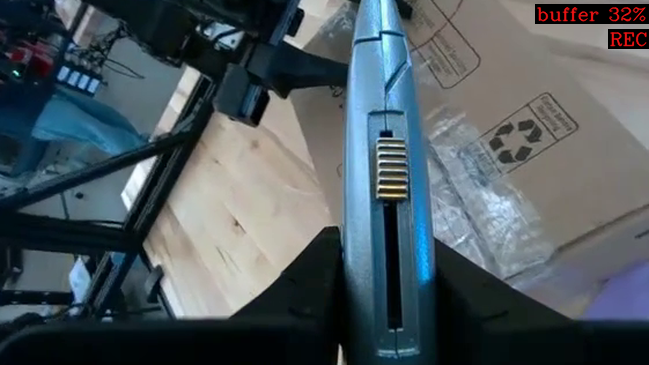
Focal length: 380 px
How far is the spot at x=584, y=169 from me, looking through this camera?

It's roughly 6.5 in from the lens.

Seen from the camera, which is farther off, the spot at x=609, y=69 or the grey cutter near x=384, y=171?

The spot at x=609, y=69 is more distant.

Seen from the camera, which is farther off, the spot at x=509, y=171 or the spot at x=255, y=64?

the spot at x=255, y=64

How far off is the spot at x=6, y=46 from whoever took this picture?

77.4 in or so.

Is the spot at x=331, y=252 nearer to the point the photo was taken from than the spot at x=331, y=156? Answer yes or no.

yes

